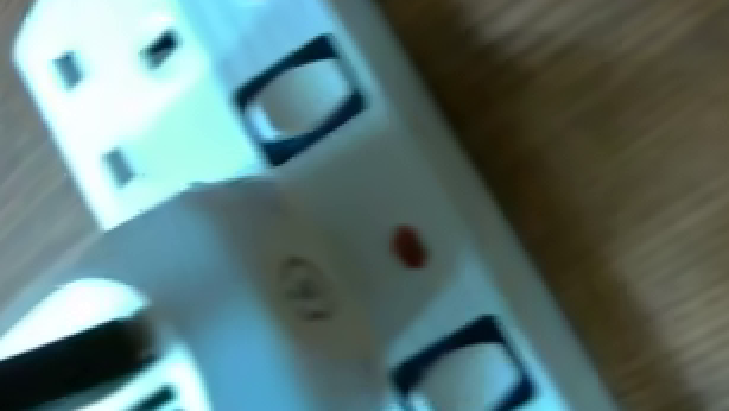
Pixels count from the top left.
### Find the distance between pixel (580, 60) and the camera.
about 127 mm

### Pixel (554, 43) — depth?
about 129 mm

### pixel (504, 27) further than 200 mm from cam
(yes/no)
no

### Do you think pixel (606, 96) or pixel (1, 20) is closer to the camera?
pixel (606, 96)

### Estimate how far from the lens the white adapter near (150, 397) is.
about 107 mm

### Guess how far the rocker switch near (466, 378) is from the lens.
about 123 mm

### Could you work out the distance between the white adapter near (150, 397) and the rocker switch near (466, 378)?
about 48 mm

